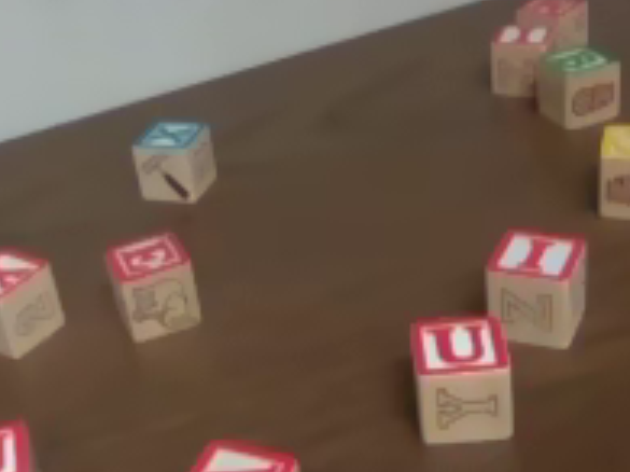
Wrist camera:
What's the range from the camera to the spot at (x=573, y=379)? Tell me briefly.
The spot at (x=573, y=379) is at a depth of 375 mm.
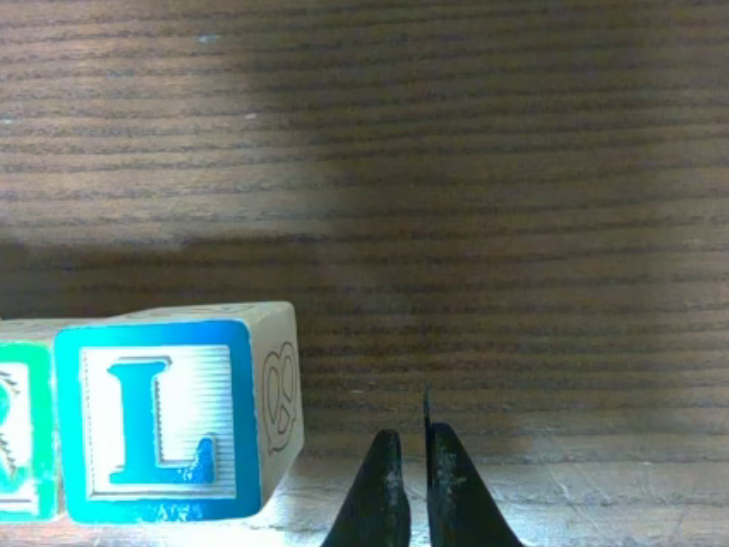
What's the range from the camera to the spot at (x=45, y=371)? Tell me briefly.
The spot at (x=45, y=371) is at a depth of 84 mm.
